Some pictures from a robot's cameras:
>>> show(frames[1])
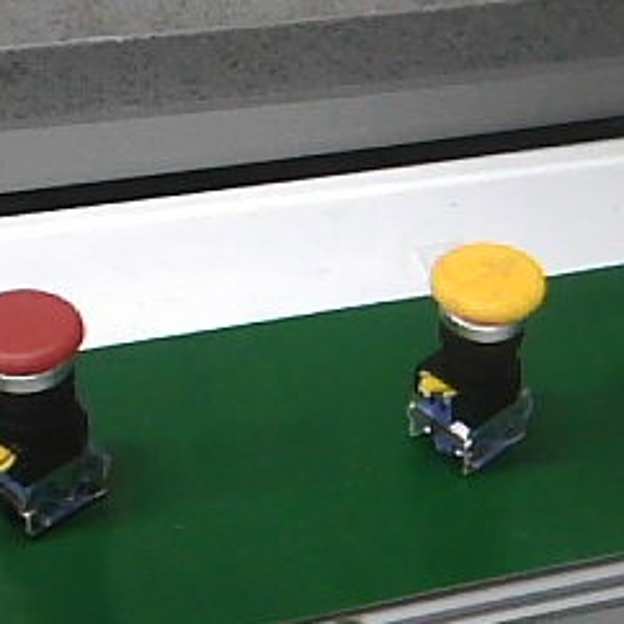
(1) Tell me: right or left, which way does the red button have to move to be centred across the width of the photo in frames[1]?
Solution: right
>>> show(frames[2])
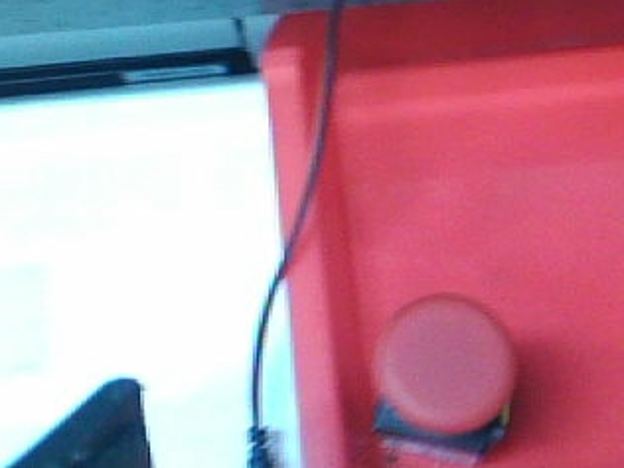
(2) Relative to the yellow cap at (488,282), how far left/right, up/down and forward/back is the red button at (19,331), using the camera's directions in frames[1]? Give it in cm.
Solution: 14.5 centimeters to the left, then 1.8 centimeters down, then 2.4 centimeters back
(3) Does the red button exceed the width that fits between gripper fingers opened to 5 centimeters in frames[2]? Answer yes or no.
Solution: no
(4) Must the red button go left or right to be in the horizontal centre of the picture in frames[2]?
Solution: left
